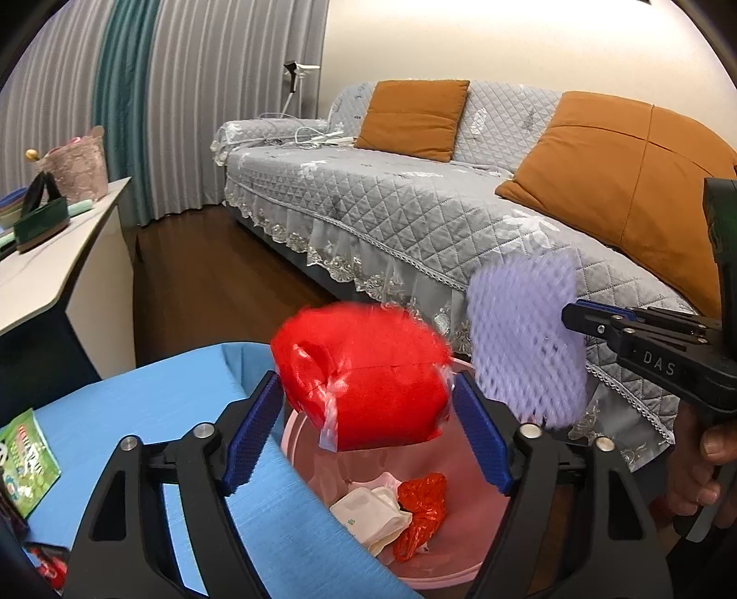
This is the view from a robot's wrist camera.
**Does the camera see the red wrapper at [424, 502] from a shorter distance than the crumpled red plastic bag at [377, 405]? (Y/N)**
N.

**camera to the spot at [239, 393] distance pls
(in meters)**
Around 0.207 meters.

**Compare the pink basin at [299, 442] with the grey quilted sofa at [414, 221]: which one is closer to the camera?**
The pink basin, it seems.

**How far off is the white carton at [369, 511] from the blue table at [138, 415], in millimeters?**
About 341 millimeters.

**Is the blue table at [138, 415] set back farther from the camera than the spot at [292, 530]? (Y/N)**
Y.

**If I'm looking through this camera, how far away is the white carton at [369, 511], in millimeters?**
Its depth is about 340 millimeters.

